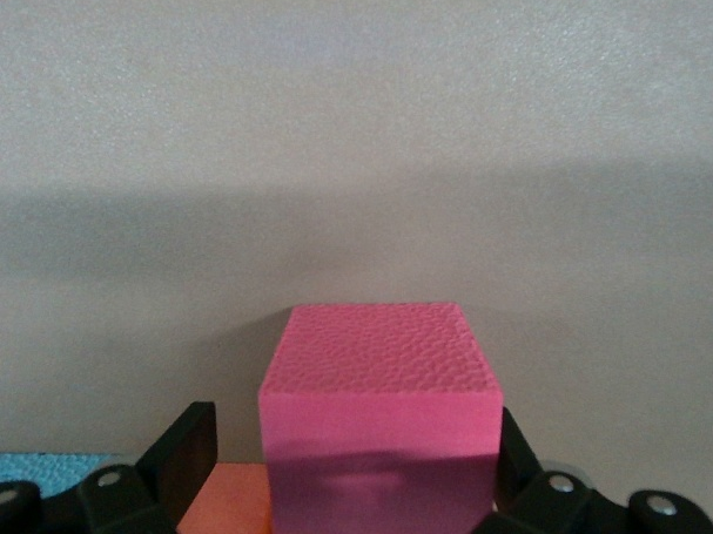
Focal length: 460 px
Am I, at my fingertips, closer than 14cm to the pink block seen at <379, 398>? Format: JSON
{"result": true}
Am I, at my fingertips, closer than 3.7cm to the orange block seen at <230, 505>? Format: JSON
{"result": false}
